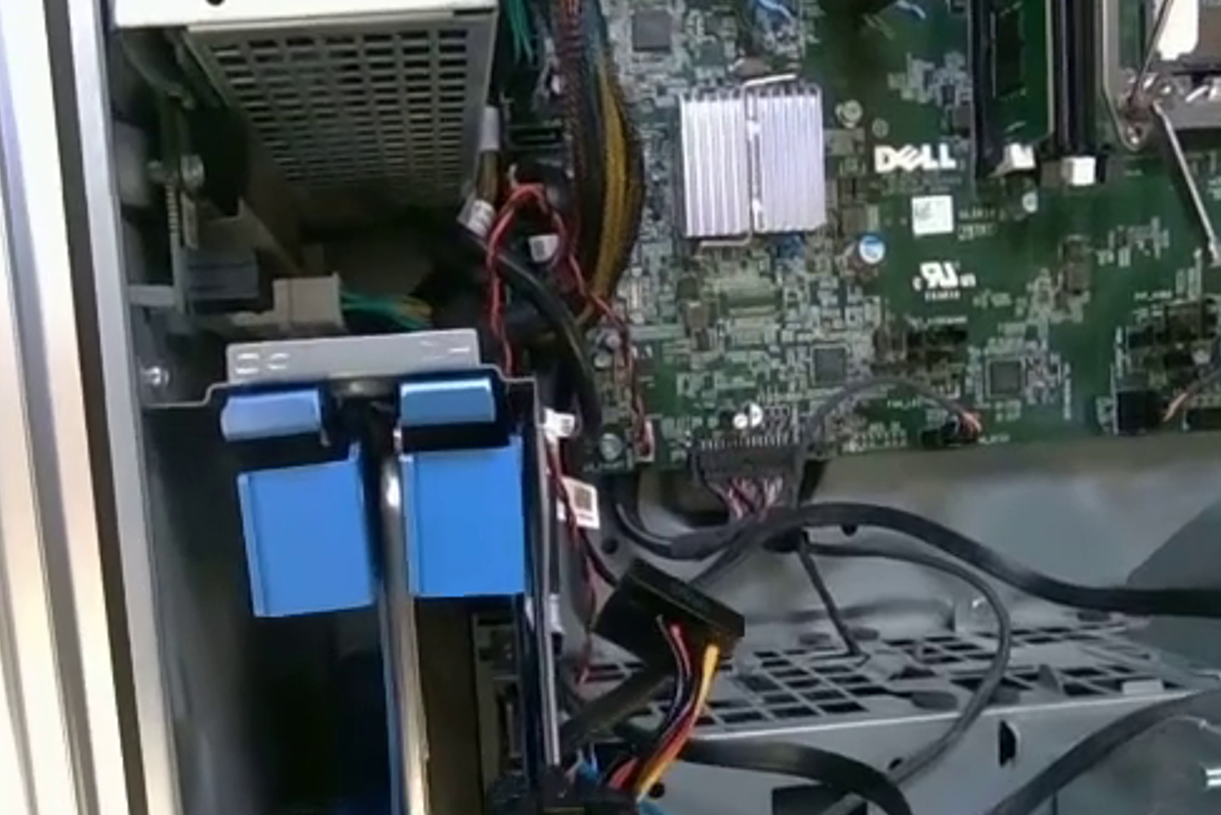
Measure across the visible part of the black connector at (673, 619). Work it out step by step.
Actual span ≈ 1.7 cm
Endpoints: (648, 664), (692, 587)
Span in pixels = √((692 - 648)² + (664 - 587)²) = 89 px
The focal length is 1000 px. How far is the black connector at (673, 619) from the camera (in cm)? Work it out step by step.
Depth = focal length · actual span / span in pixels = 1000 · 1.7 / 89 = 19.1 cm
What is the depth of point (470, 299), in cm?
30.3
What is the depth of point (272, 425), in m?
0.170
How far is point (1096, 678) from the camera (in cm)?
26.5
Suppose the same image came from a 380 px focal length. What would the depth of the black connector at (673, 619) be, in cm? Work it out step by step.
Depth = focal length · actual span / span in pixels = 380 · 1.7 / 89 = 7.3 cm
